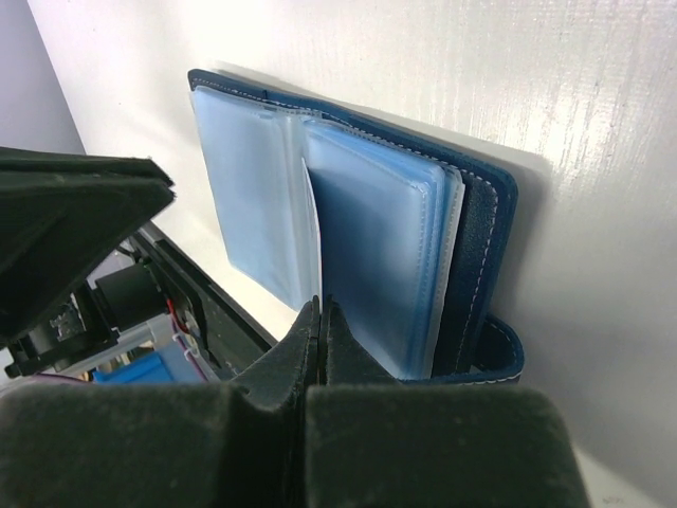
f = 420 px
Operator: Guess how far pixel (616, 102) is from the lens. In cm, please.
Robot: Roughly 7.6 cm.
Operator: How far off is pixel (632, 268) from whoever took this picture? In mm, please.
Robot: Around 85 mm.
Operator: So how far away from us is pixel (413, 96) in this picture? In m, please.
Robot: Looks like 0.110 m.
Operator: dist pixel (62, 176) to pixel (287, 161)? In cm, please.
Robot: Best guess: 7.8 cm.
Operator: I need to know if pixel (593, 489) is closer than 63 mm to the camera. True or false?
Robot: false
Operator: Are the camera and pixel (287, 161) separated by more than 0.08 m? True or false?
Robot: true
